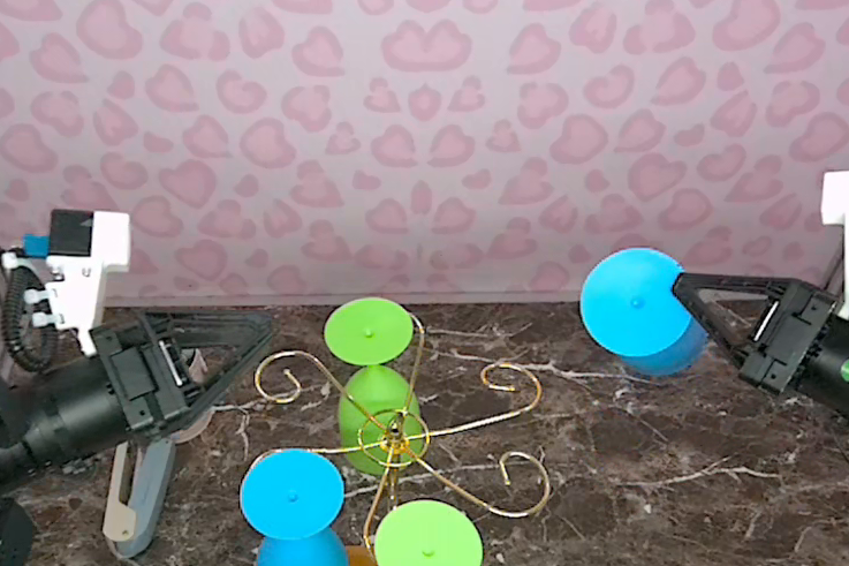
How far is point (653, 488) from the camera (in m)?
1.03
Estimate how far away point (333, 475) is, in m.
0.64
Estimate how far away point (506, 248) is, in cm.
118.6
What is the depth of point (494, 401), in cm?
111.4
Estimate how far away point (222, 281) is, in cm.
124.2
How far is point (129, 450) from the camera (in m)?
1.04
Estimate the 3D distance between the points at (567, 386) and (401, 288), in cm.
28.2
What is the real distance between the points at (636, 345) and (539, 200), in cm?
57.6
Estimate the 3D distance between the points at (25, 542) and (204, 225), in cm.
74.9
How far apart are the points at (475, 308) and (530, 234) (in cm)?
12.8
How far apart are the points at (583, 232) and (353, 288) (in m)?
0.33
